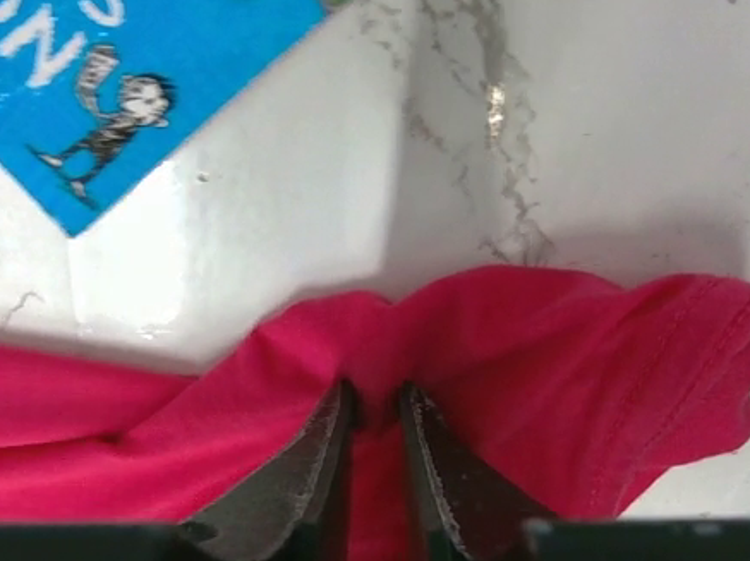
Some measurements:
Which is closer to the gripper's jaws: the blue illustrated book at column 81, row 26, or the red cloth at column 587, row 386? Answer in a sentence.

Of the blue illustrated book at column 81, row 26 and the red cloth at column 587, row 386, the one the claw is nearest to is the red cloth.

